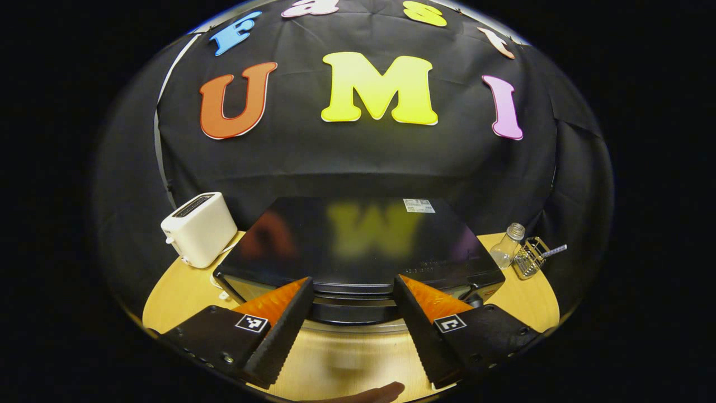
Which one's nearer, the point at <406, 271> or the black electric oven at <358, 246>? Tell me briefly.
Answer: It looks like the point at <406, 271> is nearer.
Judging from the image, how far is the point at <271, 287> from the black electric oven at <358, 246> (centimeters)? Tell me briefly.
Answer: Best guess: 10.4 centimetres.
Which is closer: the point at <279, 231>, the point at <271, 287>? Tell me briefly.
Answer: the point at <271, 287>
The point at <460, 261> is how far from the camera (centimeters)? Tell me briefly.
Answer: Close to 15.8 centimetres.
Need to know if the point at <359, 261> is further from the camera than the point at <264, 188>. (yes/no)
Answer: no
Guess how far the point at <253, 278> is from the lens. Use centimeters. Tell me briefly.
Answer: 14.0 centimetres or so.
